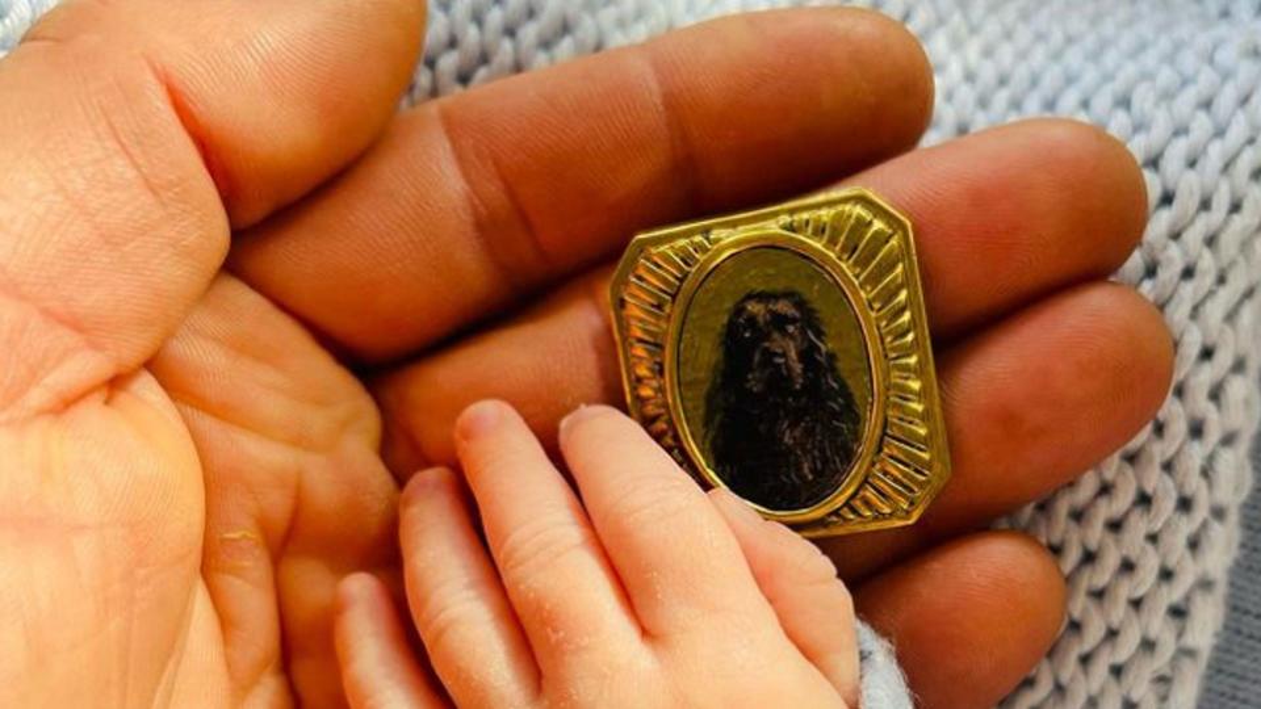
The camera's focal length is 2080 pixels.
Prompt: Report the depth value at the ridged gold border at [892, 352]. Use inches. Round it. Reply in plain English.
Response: Relative to the camera, the ridged gold border at [892, 352] sits at a depth of 8 in.

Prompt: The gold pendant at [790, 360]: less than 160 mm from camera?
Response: No.

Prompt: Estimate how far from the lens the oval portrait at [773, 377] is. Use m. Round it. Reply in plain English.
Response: The distance from the camera to the oval portrait at [773, 377] is 0.20 m.

